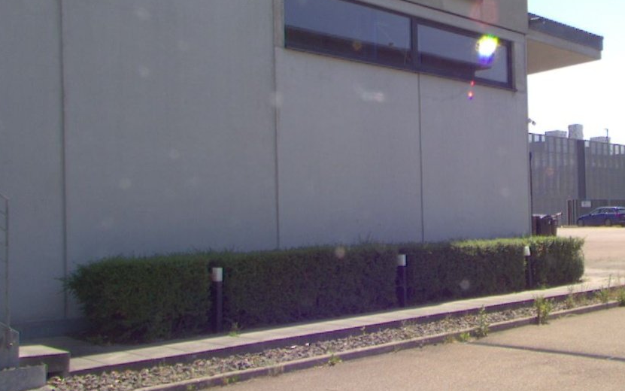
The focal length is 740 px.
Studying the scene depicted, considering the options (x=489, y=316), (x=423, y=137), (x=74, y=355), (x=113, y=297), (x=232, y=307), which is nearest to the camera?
(x=74, y=355)

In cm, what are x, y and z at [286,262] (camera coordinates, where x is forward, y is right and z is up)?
(933, -28, -79)

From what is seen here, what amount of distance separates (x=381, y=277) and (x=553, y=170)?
6786cm

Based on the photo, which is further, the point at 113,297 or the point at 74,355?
the point at 113,297

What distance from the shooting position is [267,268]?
918cm

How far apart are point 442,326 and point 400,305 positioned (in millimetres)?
1355

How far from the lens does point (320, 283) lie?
379 inches

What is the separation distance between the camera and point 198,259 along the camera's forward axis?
877 centimetres

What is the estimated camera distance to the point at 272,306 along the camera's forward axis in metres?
9.27

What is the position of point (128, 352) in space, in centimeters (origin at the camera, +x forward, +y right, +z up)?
(775, -178, -150)

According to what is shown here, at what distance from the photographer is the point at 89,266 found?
8.68 metres

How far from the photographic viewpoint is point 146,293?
8.30 metres

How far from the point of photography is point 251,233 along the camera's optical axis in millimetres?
10547

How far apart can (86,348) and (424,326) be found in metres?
3.86

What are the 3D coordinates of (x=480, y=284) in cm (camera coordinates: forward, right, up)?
(1148, 268, -136)

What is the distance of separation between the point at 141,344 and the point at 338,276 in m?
2.70

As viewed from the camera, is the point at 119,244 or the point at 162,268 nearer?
the point at 162,268

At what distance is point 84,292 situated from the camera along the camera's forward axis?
866cm

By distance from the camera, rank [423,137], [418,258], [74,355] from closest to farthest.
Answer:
1. [74,355]
2. [418,258]
3. [423,137]

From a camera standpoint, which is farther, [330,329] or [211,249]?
[211,249]

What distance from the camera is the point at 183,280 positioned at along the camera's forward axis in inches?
339

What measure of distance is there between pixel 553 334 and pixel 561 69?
9780 millimetres

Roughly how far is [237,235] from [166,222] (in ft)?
3.30
